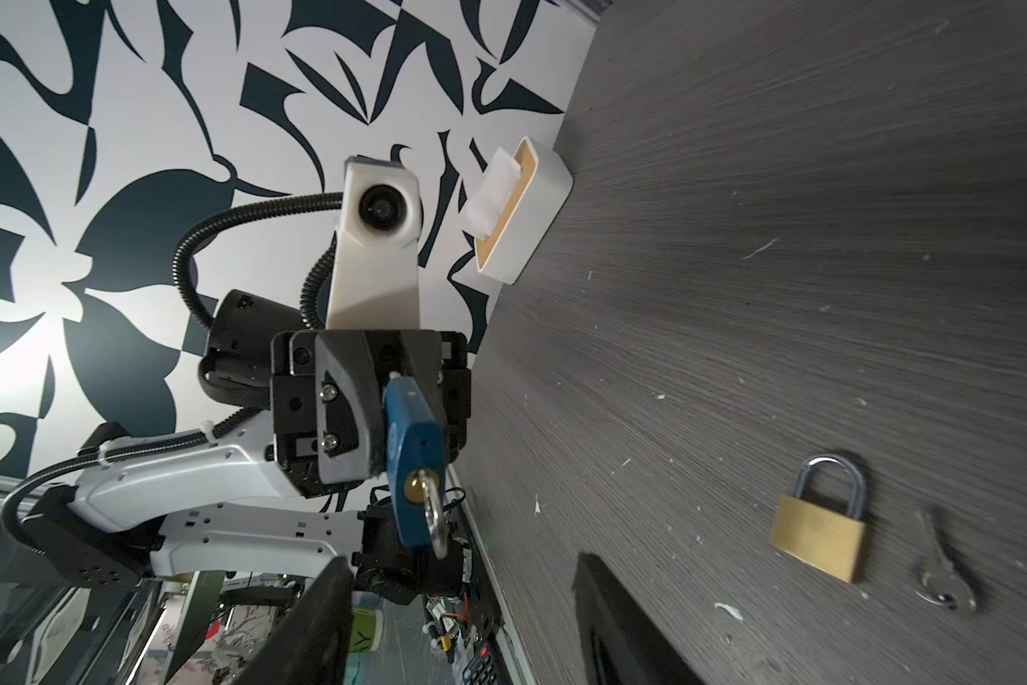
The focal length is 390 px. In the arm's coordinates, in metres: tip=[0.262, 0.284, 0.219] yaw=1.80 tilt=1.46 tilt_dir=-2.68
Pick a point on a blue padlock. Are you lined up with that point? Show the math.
Blue padlock: pixel (412, 458)
Spot straight below the gripper: (915, 667)
Error right in the image ≈ 0.002 m
Error up in the image ≈ 0.025 m
Image right, in the arm's axes = (cos(yaw), sin(yaw)) = (cos(1.80), sin(1.80)) = (-0.227, 0.974)
Image up, in the arm's axes = (-sin(yaw), cos(yaw)) = (-0.974, -0.227)
Move = error right × image right + error up × image up = 0.002 × (-0.227, 0.974) + 0.025 × (-0.974, -0.227) = (-0.025, -0.004) m
Target = tip + move = (0.262, 0.284) + (-0.025, -0.004) = (0.237, 0.280) m
Length of the move = √((-0.025)² + (-0.004)²) = 0.025 m
Lined up (within 0.02 m)? 0.025 ≥ 0.02, so no
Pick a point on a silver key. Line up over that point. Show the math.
Silver key: pixel (431, 514)
Spot straight below the gripper: (915, 667)
Error right in the image ≈ -0.009 m
Error up in the image ≈ 0.016 m
Image right, in the arm's axes = (cos(yaw), sin(yaw)) = (cos(1.80), sin(1.80)) = (-0.227, 0.974)
Image up, in the arm's axes = (-sin(yaw), cos(yaw)) = (-0.974, -0.227)
Move = error right × image right + error up × image up = -0.009 × (-0.227, 0.974) + 0.016 × (-0.974, -0.227) = (-0.014, -0.012) m
Target = tip + move = (0.262, 0.284) + (-0.014, -0.012) = (0.248, 0.272) m
Length of the move = √((-0.014)² + (-0.012)²) = 0.018 m
Lined up before moving (within 0.02 m)? 0.018 < 0.02, so yes
